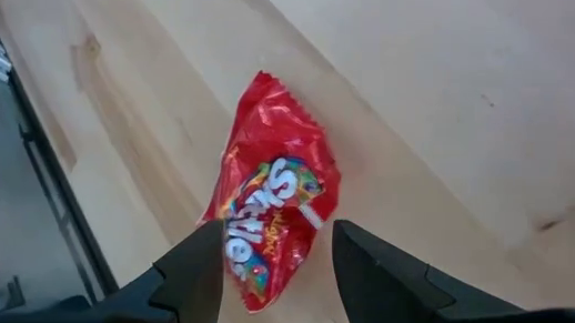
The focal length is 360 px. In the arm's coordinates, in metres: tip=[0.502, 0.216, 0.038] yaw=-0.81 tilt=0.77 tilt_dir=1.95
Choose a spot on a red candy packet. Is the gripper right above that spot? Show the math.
Red candy packet: at (275, 193)
Spot straight below the gripper: (320, 229)
Offset right in the picture ≈ -0.016 m
Offset up in the picture ≈ 0.011 m
Picture right, in the arm's axes = (cos(yaw), sin(yaw)) = (cos(-0.81), sin(-0.81)) = (0.689, -0.724)
Picture up, in the arm's axes = (-sin(yaw), cos(yaw)) = (0.724, 0.689)
Move = offset right × picture right + offset up × picture up = -0.016 × (0.689, -0.724) + 0.011 × (0.724, 0.689) = (-0.003, 0.019) m
Goal = tip + move = (0.502, 0.216) + (-0.003, 0.019) = (0.499, 0.235) m
Distance to move = √((-0.003)² + 0.019²) = 0.019 m
Lined up (within 0.02 m)? 0.019 < 0.02, so yes
